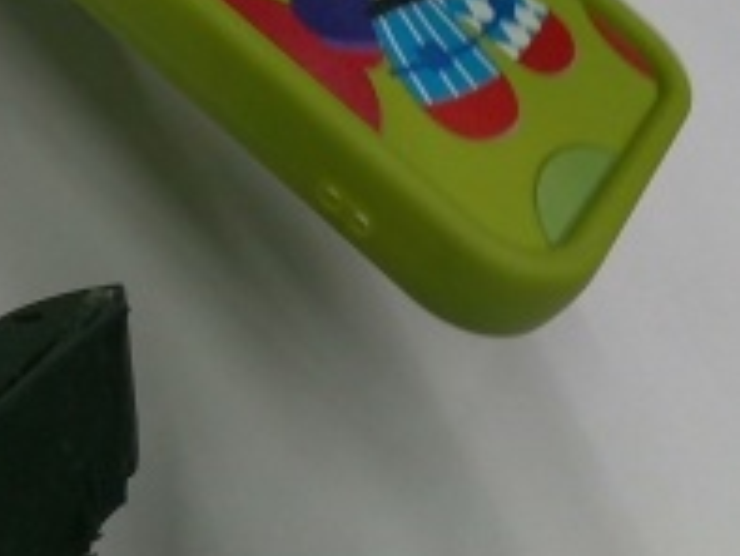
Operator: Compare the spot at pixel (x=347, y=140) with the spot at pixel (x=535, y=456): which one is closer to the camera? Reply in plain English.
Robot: Between the spot at pixel (x=347, y=140) and the spot at pixel (x=535, y=456), the lens is nearest to the spot at pixel (x=347, y=140).
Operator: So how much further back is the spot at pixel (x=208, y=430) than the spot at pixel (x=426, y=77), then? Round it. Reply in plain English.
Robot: Measured from the camera, the spot at pixel (x=208, y=430) sits behind the spot at pixel (x=426, y=77) by 3 cm.
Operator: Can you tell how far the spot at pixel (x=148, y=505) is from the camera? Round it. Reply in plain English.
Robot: Along the camera's viewing axis, the spot at pixel (x=148, y=505) is 13 cm out.
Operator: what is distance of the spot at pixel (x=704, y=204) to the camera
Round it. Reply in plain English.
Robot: Along the camera's viewing axis, the spot at pixel (x=704, y=204) is 26 cm out.
